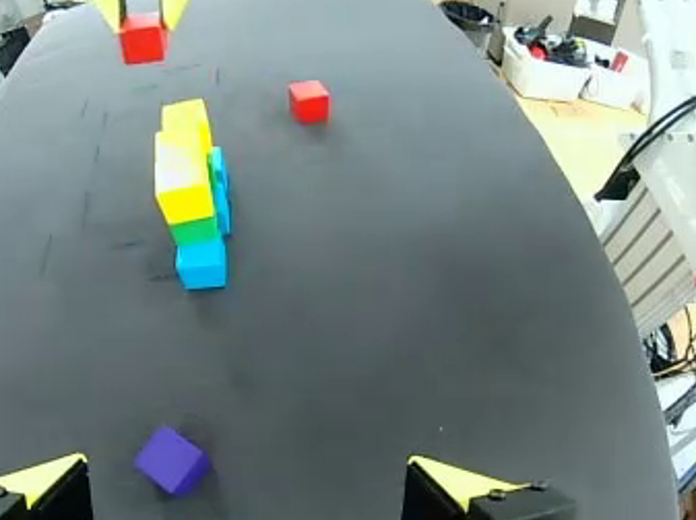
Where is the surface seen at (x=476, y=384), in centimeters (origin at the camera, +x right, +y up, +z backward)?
(9.0, -8.1, -28.1)

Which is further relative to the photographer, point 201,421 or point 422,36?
point 422,36

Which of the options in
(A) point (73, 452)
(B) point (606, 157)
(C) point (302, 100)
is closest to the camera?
(A) point (73, 452)

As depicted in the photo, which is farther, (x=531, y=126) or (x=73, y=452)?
(x=531, y=126)

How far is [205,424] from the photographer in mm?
249

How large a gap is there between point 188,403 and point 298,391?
0.072 meters

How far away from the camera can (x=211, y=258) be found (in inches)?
11.20

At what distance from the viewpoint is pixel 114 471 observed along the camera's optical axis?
0.731 ft

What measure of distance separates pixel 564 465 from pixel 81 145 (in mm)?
525

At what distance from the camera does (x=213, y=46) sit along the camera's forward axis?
50.1 cm

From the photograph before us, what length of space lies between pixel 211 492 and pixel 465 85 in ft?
1.590

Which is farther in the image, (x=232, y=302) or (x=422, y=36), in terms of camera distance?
(x=422, y=36)

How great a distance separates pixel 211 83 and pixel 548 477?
19.38 inches

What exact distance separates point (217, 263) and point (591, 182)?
5.716 feet

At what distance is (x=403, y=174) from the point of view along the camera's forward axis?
0.383 m

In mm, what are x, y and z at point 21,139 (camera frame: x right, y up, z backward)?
(-375, 159, -397)

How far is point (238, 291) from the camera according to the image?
0.304 m

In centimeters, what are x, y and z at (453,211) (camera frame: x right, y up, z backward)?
(9.1, 4.2, -36.3)

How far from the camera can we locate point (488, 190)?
0.382 meters

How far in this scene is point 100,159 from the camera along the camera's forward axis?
0.375 metres

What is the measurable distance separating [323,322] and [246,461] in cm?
10.6

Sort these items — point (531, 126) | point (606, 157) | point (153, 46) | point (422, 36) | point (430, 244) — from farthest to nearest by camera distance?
point (606, 157) → point (422, 36) → point (531, 126) → point (430, 244) → point (153, 46)

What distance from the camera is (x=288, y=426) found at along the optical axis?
0.836ft
